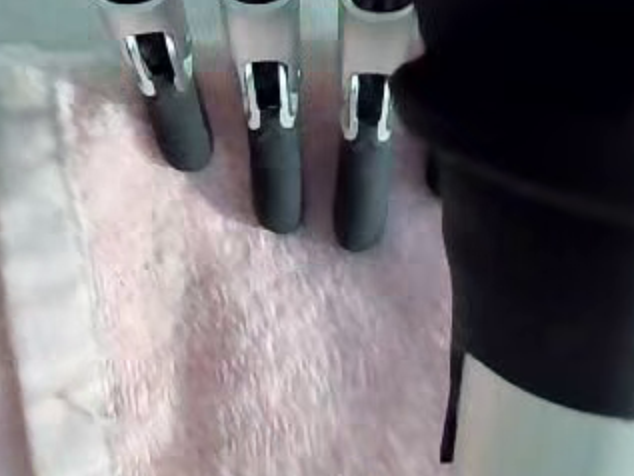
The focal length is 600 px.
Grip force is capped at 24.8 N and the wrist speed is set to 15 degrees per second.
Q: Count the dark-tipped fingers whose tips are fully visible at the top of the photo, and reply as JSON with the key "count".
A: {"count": 3}
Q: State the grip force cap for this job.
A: 24.8 N
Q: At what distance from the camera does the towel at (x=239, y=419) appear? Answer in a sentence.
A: That's 13.5 centimetres.
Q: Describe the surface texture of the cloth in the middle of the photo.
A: Soft and fuzzy, with a short pile
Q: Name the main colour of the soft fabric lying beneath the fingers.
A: The fabric is mostly pale pink.
